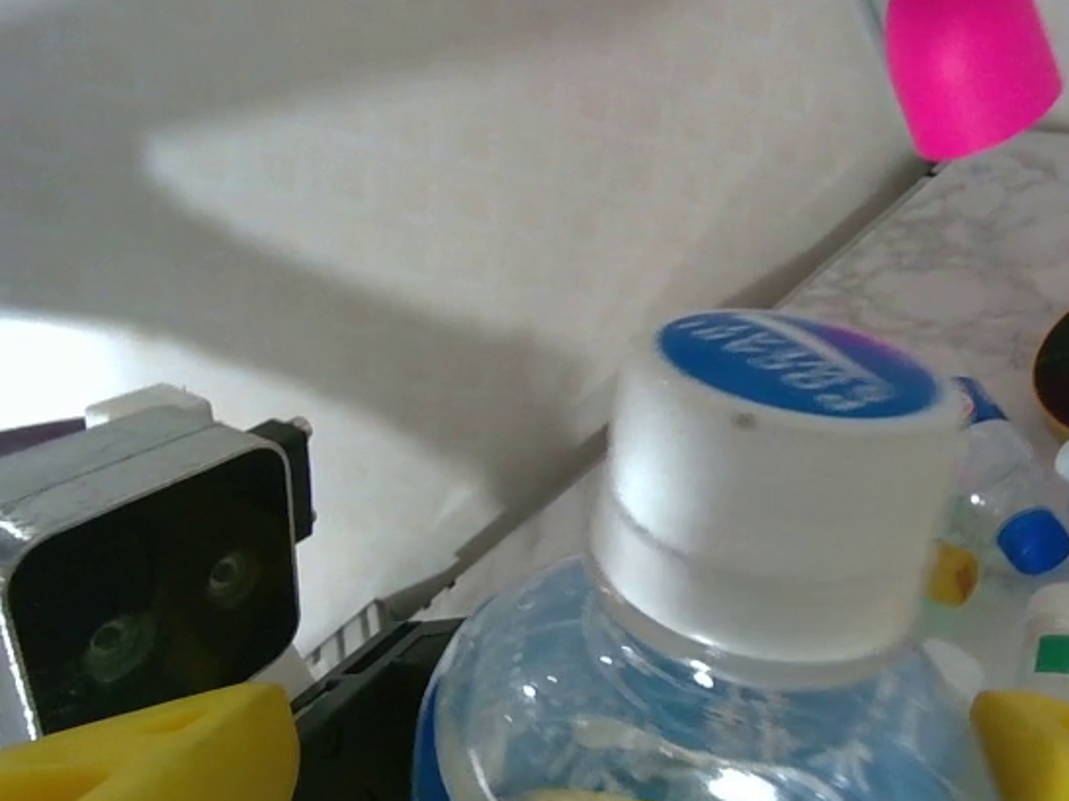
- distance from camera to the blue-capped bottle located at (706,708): 7.8 centimeters
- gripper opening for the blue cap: 2.9 centimeters
